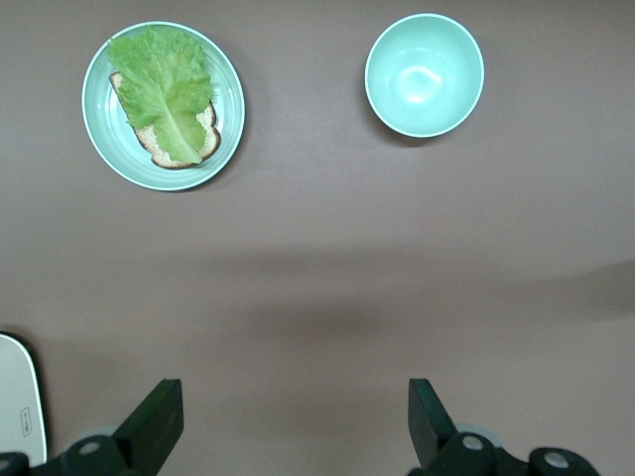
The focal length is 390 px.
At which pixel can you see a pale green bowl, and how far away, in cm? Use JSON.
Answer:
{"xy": [425, 75], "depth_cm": 47.2}

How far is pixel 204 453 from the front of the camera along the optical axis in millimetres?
571

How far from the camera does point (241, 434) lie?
0.566m

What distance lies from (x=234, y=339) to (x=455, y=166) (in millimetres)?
383

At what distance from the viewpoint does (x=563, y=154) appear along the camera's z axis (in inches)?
19.59

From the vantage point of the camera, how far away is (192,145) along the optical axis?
45.5 cm

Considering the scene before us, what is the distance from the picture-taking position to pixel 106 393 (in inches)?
21.90

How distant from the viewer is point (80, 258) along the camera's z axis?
524 mm

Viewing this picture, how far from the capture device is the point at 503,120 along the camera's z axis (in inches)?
19.34

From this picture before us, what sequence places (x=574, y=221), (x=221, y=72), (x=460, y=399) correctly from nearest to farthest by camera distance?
(x=221, y=72) < (x=574, y=221) < (x=460, y=399)

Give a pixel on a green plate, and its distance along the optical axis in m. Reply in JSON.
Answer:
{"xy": [99, 149], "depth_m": 0.475}

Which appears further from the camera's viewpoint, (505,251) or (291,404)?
(291,404)

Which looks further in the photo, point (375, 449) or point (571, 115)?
point (375, 449)

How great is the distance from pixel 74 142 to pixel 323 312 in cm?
40.0

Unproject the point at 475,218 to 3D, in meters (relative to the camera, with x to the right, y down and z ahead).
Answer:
(0.207, -0.032, 0.512)

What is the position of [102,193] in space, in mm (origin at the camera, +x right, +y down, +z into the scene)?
(-291, -65, 509)

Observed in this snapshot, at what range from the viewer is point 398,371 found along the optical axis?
0.547 metres

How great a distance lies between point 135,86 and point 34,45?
152 mm

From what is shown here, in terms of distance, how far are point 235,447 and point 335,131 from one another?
47.8 centimetres
